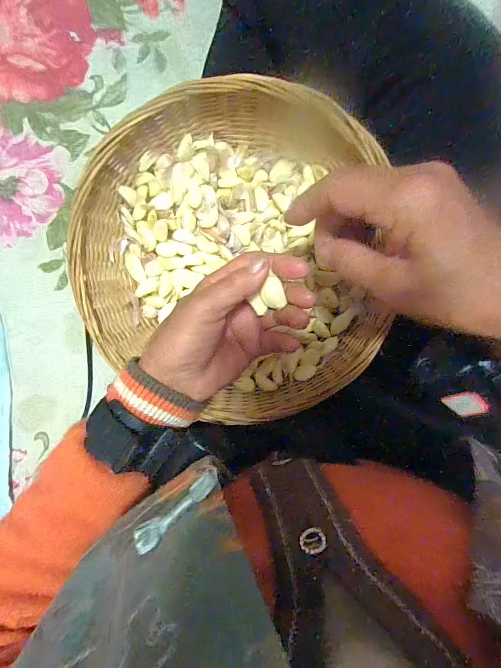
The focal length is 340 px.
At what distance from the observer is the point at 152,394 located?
0.215m

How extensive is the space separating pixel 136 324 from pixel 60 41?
12.79 inches

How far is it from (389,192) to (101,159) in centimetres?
20.1

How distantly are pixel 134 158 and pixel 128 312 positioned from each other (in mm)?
123

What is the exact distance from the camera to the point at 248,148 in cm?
29.0

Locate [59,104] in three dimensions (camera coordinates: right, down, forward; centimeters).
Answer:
(-20.9, -25.1, 37.4)

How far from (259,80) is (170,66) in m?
0.206

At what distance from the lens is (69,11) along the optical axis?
35.4 centimetres

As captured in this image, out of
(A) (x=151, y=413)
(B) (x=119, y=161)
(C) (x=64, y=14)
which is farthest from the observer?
(C) (x=64, y=14)

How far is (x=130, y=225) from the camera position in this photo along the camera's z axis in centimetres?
28.5

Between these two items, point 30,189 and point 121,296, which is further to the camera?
point 30,189

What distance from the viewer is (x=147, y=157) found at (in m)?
0.269

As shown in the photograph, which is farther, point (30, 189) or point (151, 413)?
point (30, 189)

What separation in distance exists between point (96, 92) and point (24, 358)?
0.319m

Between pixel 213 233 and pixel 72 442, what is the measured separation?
18.8 cm

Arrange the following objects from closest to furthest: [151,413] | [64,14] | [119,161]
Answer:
[151,413], [119,161], [64,14]

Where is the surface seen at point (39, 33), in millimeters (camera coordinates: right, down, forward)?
(-223, -317, 361)

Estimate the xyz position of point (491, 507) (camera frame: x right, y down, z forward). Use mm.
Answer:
(109, 78, 154)

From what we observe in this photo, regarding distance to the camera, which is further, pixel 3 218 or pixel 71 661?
pixel 3 218

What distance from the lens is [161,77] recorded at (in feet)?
1.230

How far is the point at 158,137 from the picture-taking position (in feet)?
0.866

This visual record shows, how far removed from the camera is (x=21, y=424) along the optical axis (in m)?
0.429

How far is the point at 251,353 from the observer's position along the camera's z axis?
10.20 inches
